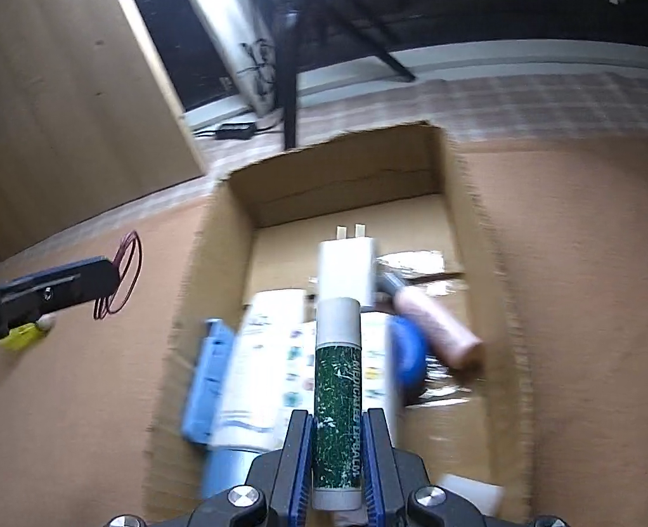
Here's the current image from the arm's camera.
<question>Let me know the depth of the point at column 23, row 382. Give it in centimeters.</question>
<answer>Around 34 cm</answer>
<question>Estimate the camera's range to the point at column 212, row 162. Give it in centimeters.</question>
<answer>Around 46 cm</answer>
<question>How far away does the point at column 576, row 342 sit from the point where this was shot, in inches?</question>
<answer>Around 7 in</answer>
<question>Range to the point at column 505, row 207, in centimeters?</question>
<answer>Around 27 cm</answer>
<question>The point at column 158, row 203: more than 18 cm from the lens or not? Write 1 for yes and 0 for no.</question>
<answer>1</answer>
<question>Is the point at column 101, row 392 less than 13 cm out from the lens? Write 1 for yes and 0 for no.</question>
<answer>0</answer>
